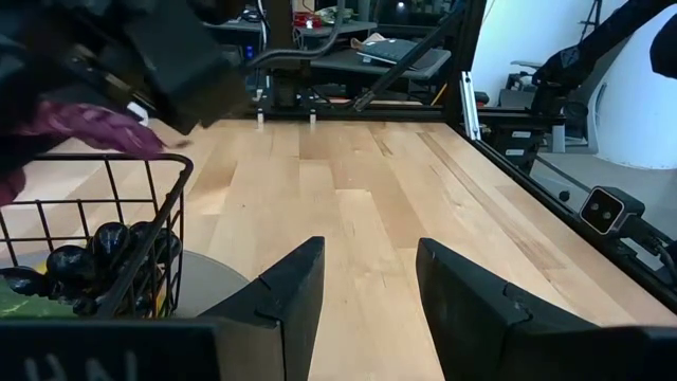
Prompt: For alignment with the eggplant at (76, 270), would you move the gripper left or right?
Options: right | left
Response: left

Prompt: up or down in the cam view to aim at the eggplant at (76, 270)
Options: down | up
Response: down

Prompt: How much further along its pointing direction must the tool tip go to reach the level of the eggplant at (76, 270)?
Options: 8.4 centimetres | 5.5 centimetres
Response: 8.4 centimetres

